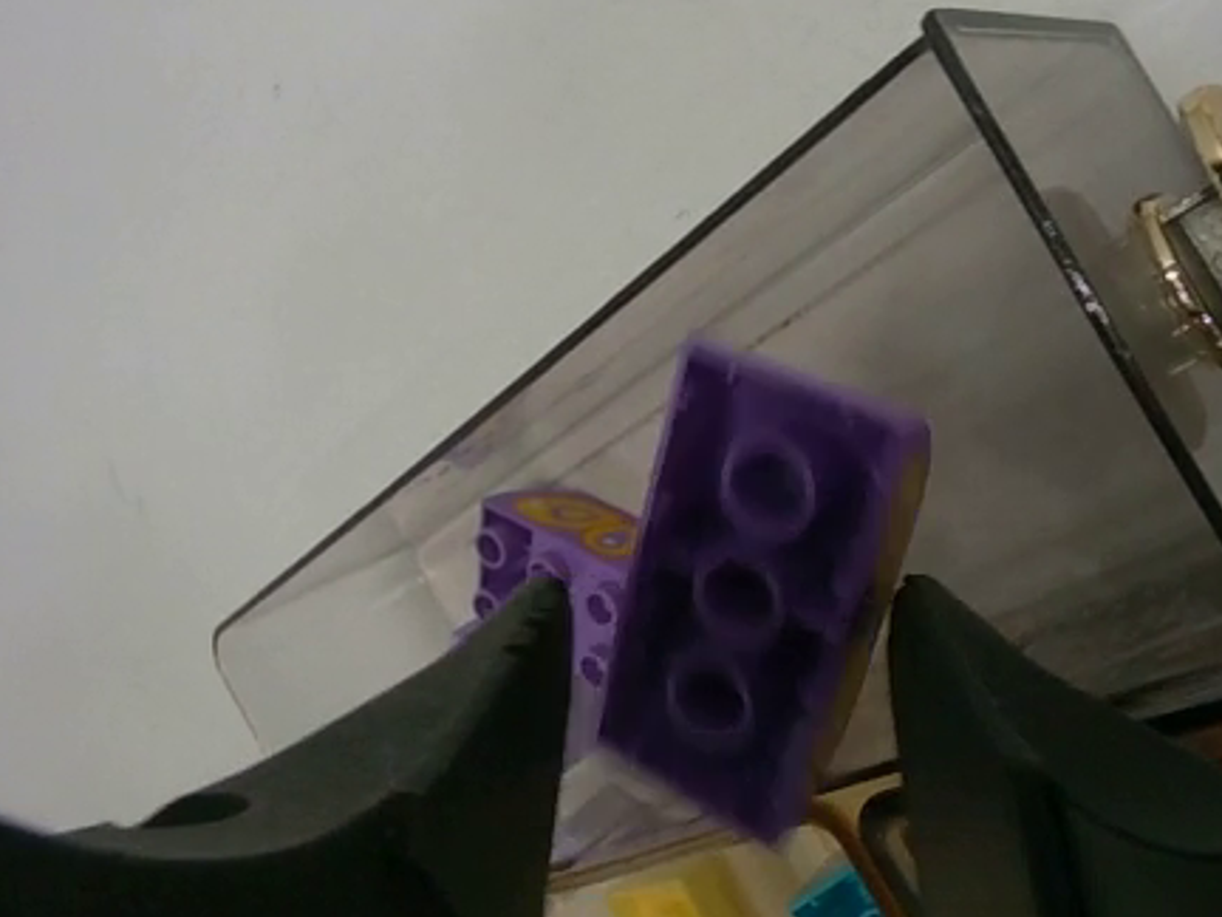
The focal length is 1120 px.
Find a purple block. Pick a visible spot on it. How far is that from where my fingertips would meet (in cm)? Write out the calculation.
Where the fingertips would meet: pixel (731, 601), depth ≈ 14.9 cm
Purple block: pixel (784, 482), depth ≈ 13.9 cm
Forward = object depth - fingertip depth = 13.9 - 14.9 = -1.0 cm
Right of the fingertips ≈ 0.7 cm
Down from the fingertips ≈ -1.6 cm
Total distance = √(forward² + right² + down²) = √((-1.0)² + 0.7² + (-1.6)²) = 2.0 cm
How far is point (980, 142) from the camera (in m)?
0.183
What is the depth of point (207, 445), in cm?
34.5
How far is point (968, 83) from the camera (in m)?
0.115
